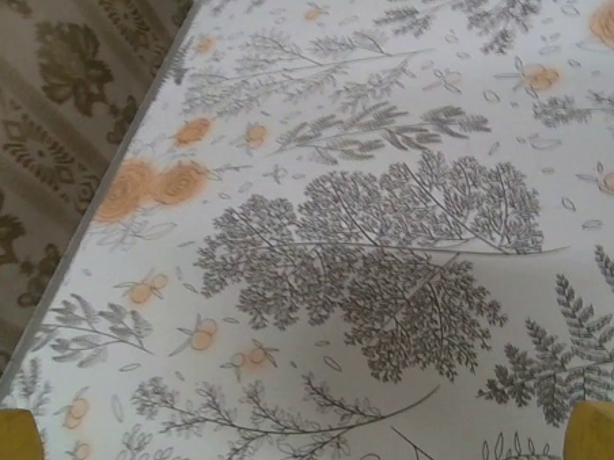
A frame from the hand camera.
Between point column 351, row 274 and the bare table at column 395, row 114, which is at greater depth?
the bare table at column 395, row 114
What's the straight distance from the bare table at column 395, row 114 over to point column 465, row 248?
8.6 cm
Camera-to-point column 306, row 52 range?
32.0 cm
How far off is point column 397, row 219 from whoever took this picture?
23.5 cm
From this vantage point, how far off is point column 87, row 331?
26.2 cm
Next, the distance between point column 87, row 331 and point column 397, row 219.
16.3 cm
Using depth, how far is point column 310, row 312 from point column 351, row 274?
2.4 cm
